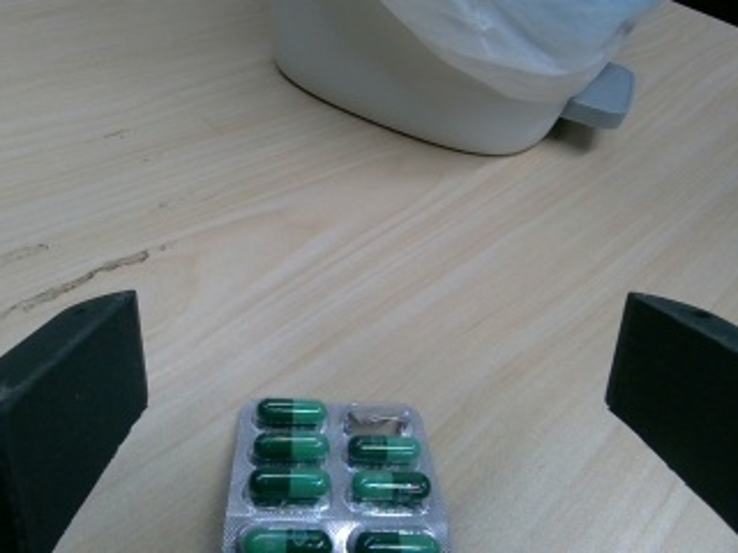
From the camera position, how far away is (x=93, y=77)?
262 millimetres

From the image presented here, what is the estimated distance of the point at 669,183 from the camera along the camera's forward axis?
296 mm

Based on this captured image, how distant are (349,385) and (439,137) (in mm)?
154

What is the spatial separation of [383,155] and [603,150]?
0.458 feet

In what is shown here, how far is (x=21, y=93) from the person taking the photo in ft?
0.793

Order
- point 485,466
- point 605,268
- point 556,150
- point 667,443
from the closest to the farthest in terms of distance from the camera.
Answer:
1. point 667,443
2. point 485,466
3. point 605,268
4. point 556,150

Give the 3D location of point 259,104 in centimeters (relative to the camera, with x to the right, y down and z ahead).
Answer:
(-6.1, -9.5, 27.2)

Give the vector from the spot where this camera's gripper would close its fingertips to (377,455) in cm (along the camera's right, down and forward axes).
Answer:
(0.1, 4.4, 3.0)

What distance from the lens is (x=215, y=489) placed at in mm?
140

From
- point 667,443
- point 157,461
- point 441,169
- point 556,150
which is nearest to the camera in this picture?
point 667,443

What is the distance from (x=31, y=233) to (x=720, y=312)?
291mm

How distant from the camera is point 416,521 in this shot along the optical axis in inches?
5.22

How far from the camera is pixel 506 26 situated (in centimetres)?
20.2

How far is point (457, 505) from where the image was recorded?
0.152m

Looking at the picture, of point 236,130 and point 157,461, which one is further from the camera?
point 236,130

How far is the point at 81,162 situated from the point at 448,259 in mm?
170

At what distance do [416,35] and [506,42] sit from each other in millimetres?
36

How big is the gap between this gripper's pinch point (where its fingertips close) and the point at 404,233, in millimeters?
117

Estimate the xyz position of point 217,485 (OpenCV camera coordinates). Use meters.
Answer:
(-0.044, 0.060, 0.141)

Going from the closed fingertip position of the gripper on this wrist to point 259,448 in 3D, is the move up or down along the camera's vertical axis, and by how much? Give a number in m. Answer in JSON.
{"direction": "down", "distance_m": 0.040}

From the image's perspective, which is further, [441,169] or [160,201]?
[441,169]

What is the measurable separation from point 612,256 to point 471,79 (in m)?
0.106

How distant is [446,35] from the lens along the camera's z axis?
202 millimetres

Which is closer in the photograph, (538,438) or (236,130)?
(538,438)

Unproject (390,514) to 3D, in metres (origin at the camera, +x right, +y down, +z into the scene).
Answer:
(0.006, 0.063, 0.133)

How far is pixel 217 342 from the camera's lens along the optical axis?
0.171 metres

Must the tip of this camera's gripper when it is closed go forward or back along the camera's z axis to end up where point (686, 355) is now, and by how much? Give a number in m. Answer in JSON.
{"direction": "back", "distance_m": 0.044}
